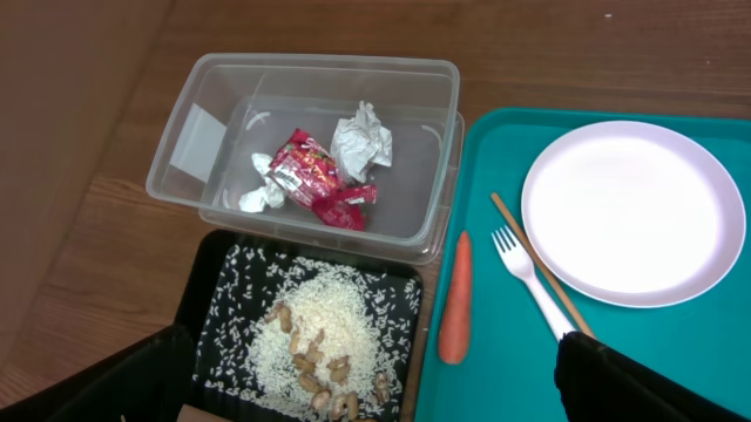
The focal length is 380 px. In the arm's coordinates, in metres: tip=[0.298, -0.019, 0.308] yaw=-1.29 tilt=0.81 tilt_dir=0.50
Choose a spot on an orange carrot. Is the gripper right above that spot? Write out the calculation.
Orange carrot: pixel (458, 310)
Spot straight below the gripper: (443, 344)
Offset right in the image ≈ 0.015 m
Offset up in the image ≈ 0.032 m
Image right, in the arm's axes = (cos(yaw), sin(yaw)) = (cos(-1.29), sin(-1.29)) = (0.277, -0.961)
Image up, in the arm's axes = (-sin(yaw), cos(yaw)) = (0.961, 0.277)
Move = offset right × image right + offset up × image up = 0.015 × (0.277, -0.961) + 0.032 × (0.961, 0.277) = (0.035, -0.006) m
New position = tip + move = (0.298, -0.019) + (0.035, -0.006) = (0.333, -0.025) m
Distance to move = √(0.035² + (-0.006)²) = 0.036 m
Lined up (within 0.02 m)? 0.036 ≥ 0.02, so no
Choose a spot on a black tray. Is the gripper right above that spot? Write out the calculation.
Black tray: pixel (212, 400)
Spot straight below the gripper: (443, 344)
Offset right in the image ≈ -0.259 m
Offset up in the image ≈ -0.063 m
Image right, in the arm's axes = (cos(yaw), sin(yaw)) = (cos(-1.29), sin(-1.29)) = (0.277, -0.961)
Image up, in the arm's axes = (-sin(yaw), cos(yaw)) = (0.961, 0.277)
Move = offset right × image right + offset up × image up = -0.259 × (0.277, -0.961) + (-0.063) × (0.961, 0.277) = (-0.132, 0.231) m
New position = tip + move = (0.298, -0.019) + (-0.132, 0.231) = (0.166, 0.212) m
Distance to move = √((-0.132)² + 0.231²) = 0.266 m
Lined up (within 0.02 m)? 0.266 ≥ 0.02, so no
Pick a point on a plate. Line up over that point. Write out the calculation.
Plate: pixel (635, 212)
Spot straight below the gripper: (443, 344)
Offset right in the image ≈ 0.192 m
Offset up in the image ≈ 0.124 m
Image right, in the arm's axes = (cos(yaw), sin(yaw)) = (cos(-1.29), sin(-1.29)) = (0.277, -0.961)
Image up, in the arm's axes = (-sin(yaw), cos(yaw)) = (0.961, 0.277)
Move = offset right × image right + offset up × image up = 0.192 × (0.277, -0.961) + 0.124 × (0.961, 0.277) = (0.172, -0.150) m
New position = tip + move = (0.298, -0.019) + (0.172, -0.150) = (0.470, -0.169) m
Distance to move = √(0.172² + (-0.150)²) = 0.228 m
Already lined up (within 0.02 m)? 0.228 ≥ 0.02, so no
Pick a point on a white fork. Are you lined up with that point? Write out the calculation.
White fork: pixel (514, 257)
Spot straight below the gripper: (443, 344)
Offset right in the image ≈ 0.074 m
Offset up in the image ≈ 0.084 m
Image right, in the arm's axes = (cos(yaw), sin(yaw)) = (cos(-1.29), sin(-1.29)) = (0.277, -0.961)
Image up, in the arm's axes = (-sin(yaw), cos(yaw)) = (0.961, 0.277)
Move = offset right × image right + offset up × image up = 0.074 × (0.277, -0.961) + 0.084 × (0.961, 0.277) = (0.101, -0.048) m
New position = tip + move = (0.298, -0.019) + (0.101, -0.048) = (0.399, -0.067) m
Distance to move = √(0.101² + (-0.048)²) = 0.112 m
Lined up (within 0.02 m)? 0.112 ≥ 0.02, so no
